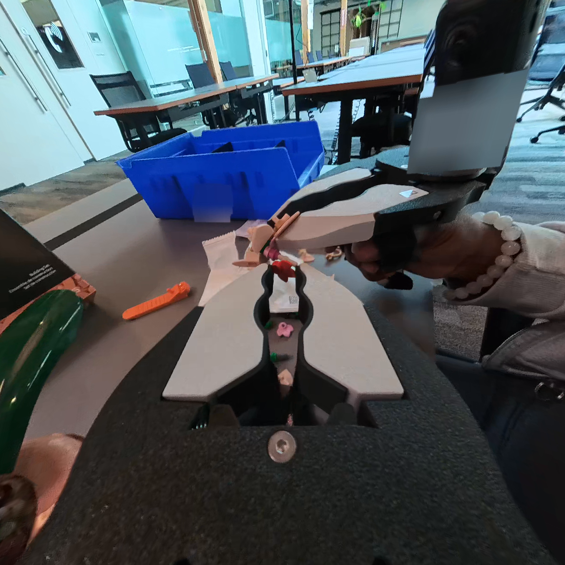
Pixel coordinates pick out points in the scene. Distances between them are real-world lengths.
the spot at pixel (126, 42) → the spot at pixel (27, 116) length = 2.11 m
nearer the camera, the spot at pixel (310, 421) or the spot at pixel (148, 18) = The spot at pixel (310, 421)
the spot at pixel (63, 87) depth from viewpoint = 3.57 m
straight-line distance the spot at pixel (368, 80) to the spot at pixel (310, 421) = 1.64 m
